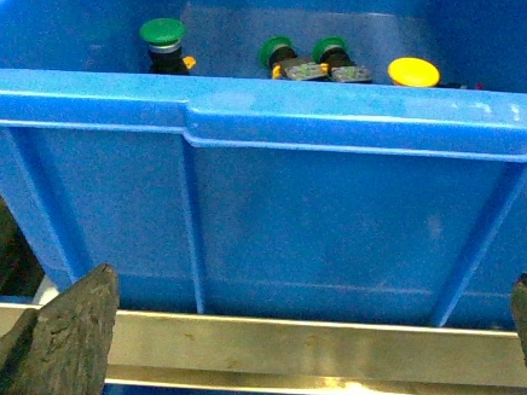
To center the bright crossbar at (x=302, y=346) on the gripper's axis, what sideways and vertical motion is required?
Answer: Right by 11 millimetres and down by 142 millimetres.
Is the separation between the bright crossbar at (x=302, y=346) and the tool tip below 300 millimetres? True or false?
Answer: True.
